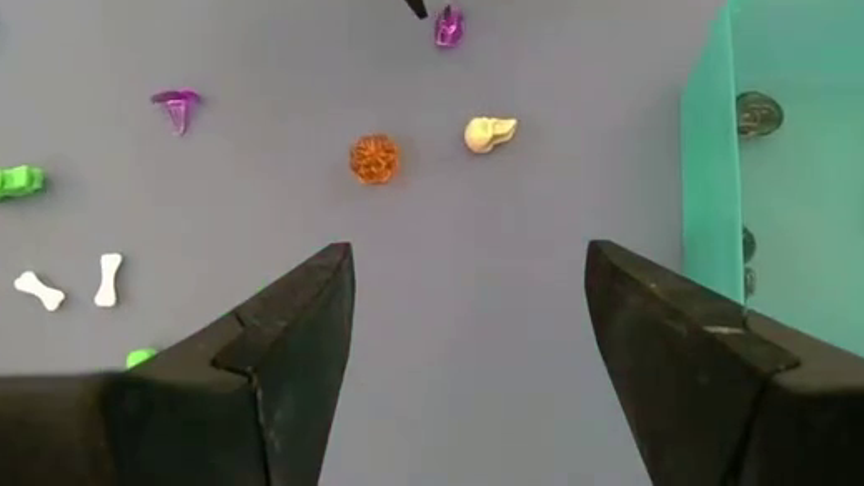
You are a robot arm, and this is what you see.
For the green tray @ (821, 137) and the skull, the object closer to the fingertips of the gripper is the skull.
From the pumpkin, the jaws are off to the right as seen in the photo.
